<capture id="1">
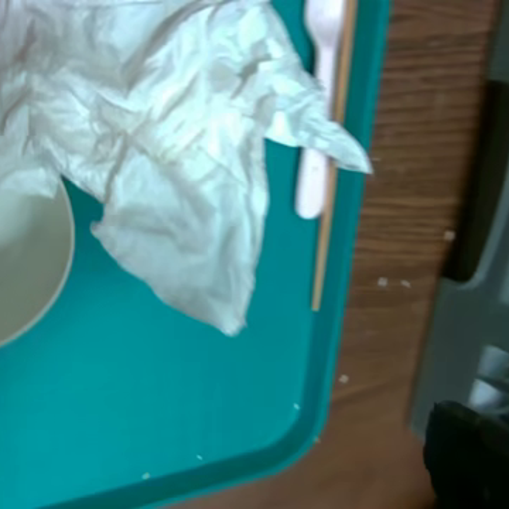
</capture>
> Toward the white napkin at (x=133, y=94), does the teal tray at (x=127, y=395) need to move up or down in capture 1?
Up.
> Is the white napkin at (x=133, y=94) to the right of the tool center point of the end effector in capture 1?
No.
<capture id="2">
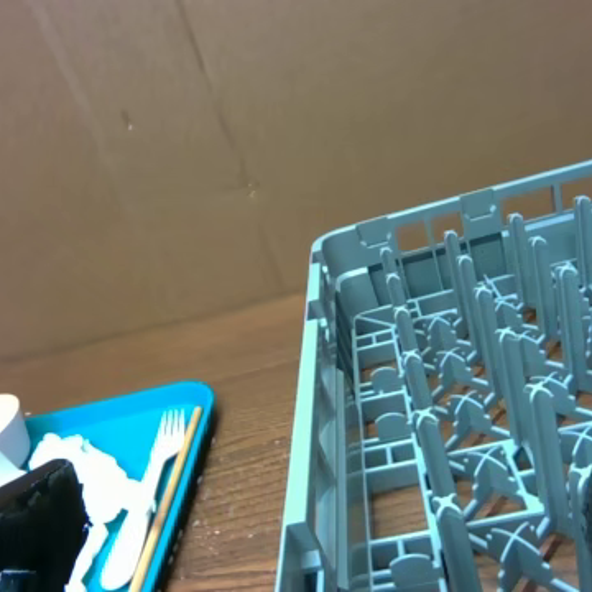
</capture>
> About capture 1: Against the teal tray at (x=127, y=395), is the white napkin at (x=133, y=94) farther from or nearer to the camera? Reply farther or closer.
Closer.
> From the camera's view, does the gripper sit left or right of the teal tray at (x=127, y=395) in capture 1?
Right.
